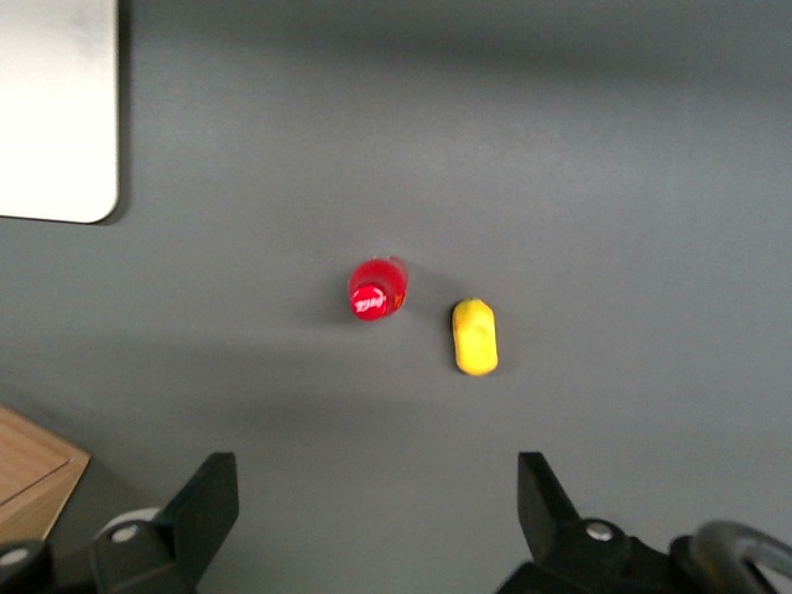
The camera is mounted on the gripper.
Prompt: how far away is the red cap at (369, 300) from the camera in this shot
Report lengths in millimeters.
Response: 341

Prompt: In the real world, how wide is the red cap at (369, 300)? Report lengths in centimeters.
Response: 2.6

